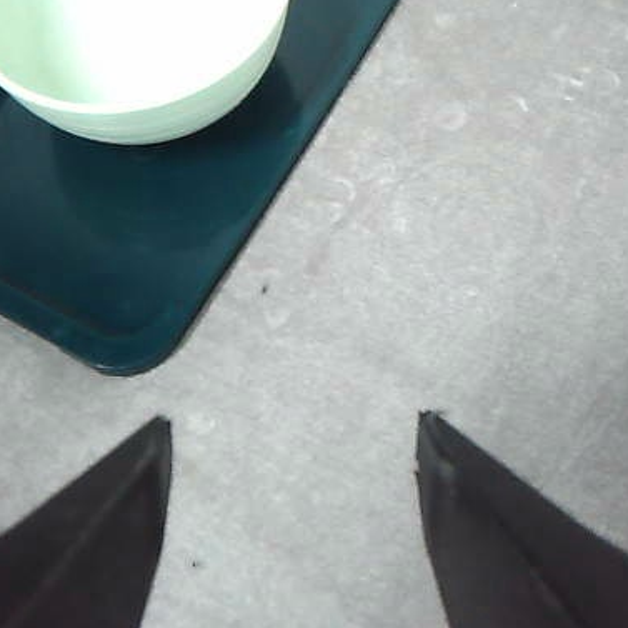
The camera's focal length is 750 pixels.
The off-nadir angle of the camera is 21 deg.
